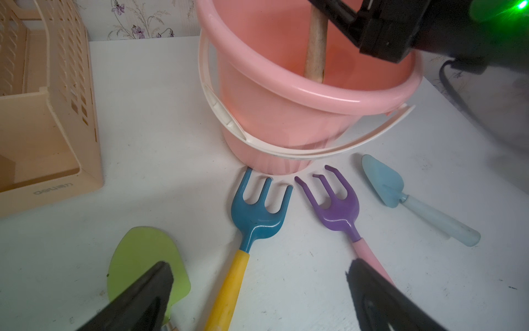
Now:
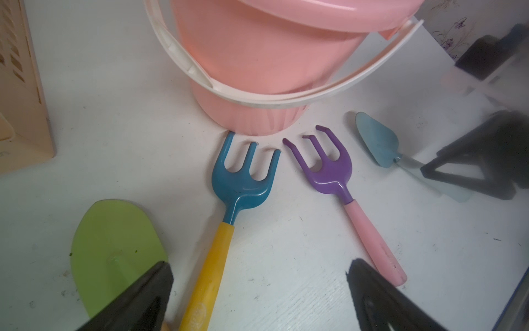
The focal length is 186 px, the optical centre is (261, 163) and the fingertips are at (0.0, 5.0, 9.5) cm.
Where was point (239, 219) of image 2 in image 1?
[254, 249]
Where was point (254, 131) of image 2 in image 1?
[271, 171]
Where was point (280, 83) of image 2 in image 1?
[296, 138]
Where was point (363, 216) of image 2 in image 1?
[371, 255]
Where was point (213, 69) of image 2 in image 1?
[246, 124]
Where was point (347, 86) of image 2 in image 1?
[353, 149]
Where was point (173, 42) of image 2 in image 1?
[217, 102]
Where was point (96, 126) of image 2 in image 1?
[137, 161]
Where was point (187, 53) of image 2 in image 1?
[227, 111]
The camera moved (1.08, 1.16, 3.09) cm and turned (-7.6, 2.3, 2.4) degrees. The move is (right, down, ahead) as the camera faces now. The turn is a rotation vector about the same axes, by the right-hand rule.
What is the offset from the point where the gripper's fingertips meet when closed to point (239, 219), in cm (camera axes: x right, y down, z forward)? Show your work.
Match in image 1: (254, 249)
Lens distortion: small
Without the rotation = (254, 249) rotated by (7.6, -2.3, -2.4) degrees = (250, 221)
Disparity in x = 250 - 239 = 11 px
Pixels from centre = 250 - 261 = -11 px
Depth = (focal length * move right - pixels from centre * move ahead) / disparity = (186 * 1.08 - (-11) * 3.09) / 11 = (200.88 - (-33.99)) / 11 = 234.87 / 11 = 21.4 cm
Right of the camera: about -2.5 cm
Down from the camera: about 6.0 cm
From the fingertips = (right, down, depth) - fingertips = (-2.5, 6.0, 21.4) - (0.0, 5.0, 9.5) = (-2.5, 1.0, 11.9) cm
Would closing now pinch that exact spot? no
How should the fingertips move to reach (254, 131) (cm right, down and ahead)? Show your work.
Match in image 1: (271, 171)
Lens distortion: small, but non-square pixels can throw off triangulation
Depth: about 23.8 cm
Right of the camera: about -0.8 cm
Down from the camera: about -3.8 cm
From the fingertips = (right, down, depth) - fingertips = (-0.8, -3.8, 23.8) - (0.0, 5.0, 9.5) = (-0.8, -8.8, 14.3) cm
Would closing now pinch that exact spot? no
